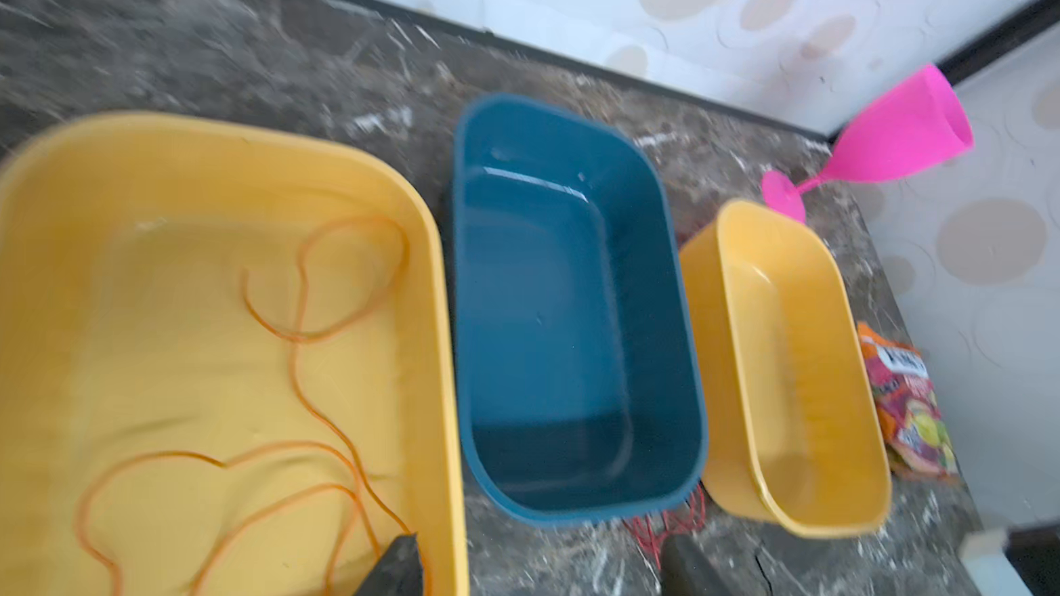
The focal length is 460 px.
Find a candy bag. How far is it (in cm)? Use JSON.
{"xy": [914, 431], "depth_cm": 46.5}
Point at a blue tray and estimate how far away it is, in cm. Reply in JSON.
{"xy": [580, 406], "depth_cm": 32.1}
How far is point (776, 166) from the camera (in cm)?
56.6
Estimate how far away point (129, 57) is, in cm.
25.7
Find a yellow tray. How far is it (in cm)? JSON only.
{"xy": [110, 355], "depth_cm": 20.9}
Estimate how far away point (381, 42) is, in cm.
34.3
